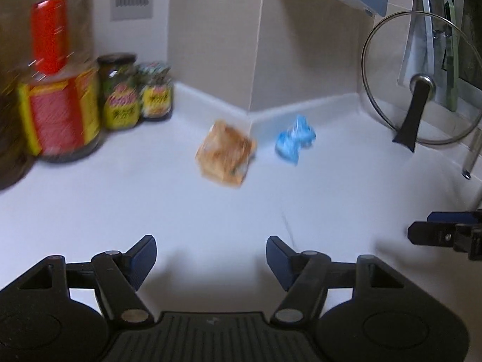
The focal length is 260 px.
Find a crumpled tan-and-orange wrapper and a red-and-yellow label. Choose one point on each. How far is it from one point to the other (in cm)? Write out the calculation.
Crumpled tan-and-orange wrapper: at (225, 154), depth ≈ 30.9 cm
Red-and-yellow label: at (59, 119), depth ≈ 28.8 cm
Difference across the image ≈ 21.5 cm
Depth difference = 30.9 − 28.8 = 2.1 cm
Straight-line distance = √(difference across the image² + depth difference²) = √(21.5² + 2.1²) = 21.6 cm
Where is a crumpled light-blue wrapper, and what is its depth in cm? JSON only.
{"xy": [294, 140], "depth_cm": 37.7}
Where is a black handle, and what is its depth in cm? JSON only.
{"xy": [424, 80], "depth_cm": 38.4}
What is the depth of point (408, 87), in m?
0.514
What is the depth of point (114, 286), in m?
0.074
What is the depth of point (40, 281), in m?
0.074
